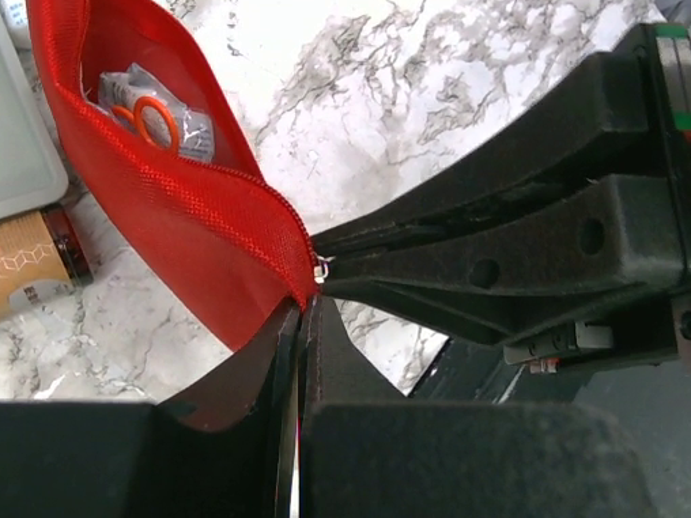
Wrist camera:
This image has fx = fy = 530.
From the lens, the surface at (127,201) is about 0.172 m away.
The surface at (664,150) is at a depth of 0.108 m.
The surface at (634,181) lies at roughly 0.106 m from the camera.
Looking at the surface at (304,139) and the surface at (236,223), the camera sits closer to the surface at (236,223).
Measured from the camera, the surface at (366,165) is 0.374 m away.
